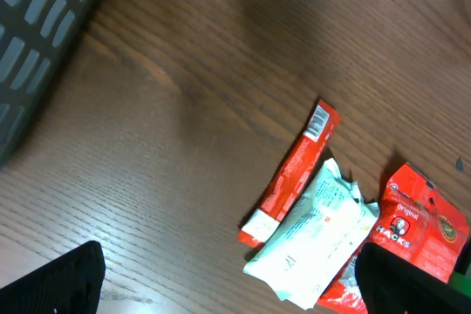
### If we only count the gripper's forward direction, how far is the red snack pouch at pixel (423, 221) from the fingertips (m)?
0.148 m.

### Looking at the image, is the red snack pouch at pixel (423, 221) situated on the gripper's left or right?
Right.

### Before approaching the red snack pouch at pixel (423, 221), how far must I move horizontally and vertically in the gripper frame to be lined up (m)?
0.191 m to the right; 0.104 m down.

